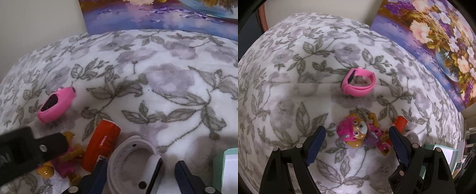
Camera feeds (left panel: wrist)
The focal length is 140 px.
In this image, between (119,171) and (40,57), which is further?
(40,57)

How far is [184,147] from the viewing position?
0.11 meters

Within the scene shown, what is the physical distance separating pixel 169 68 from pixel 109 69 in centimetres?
9.1

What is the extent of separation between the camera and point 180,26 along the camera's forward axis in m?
0.25

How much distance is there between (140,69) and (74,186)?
169mm

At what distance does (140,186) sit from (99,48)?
259mm

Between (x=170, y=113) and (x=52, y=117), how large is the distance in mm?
147

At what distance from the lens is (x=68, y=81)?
23.8 centimetres

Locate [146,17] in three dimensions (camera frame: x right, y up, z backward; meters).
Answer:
(0.051, 0.179, -0.266)

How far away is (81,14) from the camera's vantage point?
367 millimetres

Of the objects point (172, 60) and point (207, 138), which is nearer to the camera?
point (207, 138)

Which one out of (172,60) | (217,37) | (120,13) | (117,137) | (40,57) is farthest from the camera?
(40,57)

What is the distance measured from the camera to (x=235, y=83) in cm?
13.8

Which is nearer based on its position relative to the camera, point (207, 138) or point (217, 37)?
point (207, 138)

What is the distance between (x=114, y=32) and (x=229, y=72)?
10.18 inches

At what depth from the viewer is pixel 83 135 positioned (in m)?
0.16

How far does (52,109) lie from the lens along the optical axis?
0.17 meters

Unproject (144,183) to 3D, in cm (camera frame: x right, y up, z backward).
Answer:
(1.6, -6.0, -8.1)

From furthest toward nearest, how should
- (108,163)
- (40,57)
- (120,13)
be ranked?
(40,57) → (120,13) → (108,163)

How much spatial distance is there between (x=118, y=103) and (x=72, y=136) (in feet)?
0.23

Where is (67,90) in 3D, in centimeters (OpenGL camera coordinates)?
(-7.9, 1.3, -20.2)

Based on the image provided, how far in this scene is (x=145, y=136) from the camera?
13.3cm

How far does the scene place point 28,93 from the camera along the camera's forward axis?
275 millimetres
